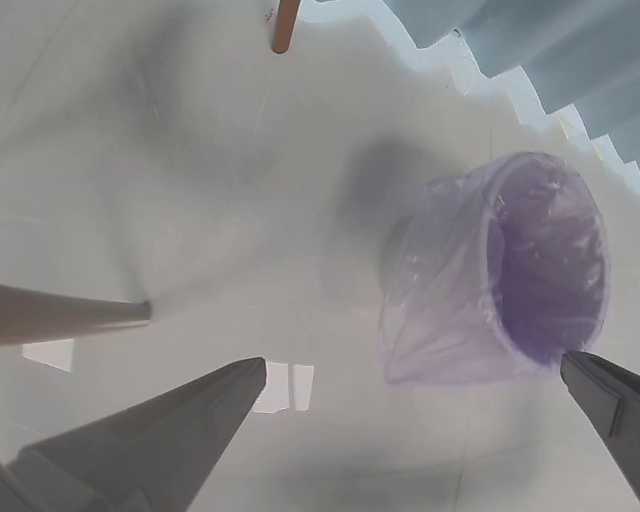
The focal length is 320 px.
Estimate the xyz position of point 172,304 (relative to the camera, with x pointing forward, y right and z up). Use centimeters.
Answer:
(39.9, -18.5, -6.3)

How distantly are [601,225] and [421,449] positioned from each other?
0.429m

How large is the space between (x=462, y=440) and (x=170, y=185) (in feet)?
1.964

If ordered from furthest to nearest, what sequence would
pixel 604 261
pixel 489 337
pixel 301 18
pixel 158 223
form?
pixel 301 18
pixel 158 223
pixel 604 261
pixel 489 337

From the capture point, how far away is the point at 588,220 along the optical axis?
0.276 m

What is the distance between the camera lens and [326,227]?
454 millimetres

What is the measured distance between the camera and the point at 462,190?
0.261m

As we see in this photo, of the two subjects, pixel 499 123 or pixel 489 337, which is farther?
pixel 499 123

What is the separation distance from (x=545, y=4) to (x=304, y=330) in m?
0.631

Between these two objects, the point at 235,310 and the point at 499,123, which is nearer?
the point at 235,310

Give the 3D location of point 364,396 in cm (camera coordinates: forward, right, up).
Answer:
(44.9, 5.7, -20.4)

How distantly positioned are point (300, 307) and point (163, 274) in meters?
0.180

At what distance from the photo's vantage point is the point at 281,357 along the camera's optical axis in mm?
427

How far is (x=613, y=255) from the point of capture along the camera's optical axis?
651 mm

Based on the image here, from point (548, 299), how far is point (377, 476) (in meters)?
0.365

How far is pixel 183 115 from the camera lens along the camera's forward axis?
411 millimetres

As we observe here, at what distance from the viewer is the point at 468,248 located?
0.236 meters

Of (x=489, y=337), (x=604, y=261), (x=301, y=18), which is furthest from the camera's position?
(x=301, y=18)

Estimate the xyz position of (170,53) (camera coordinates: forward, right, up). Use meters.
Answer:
(0.406, -0.237, 0.281)

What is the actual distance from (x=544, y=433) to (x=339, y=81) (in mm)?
812

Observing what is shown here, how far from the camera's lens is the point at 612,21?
12.18 inches

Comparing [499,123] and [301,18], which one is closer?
[301,18]

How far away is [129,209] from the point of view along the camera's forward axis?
39.1 centimetres
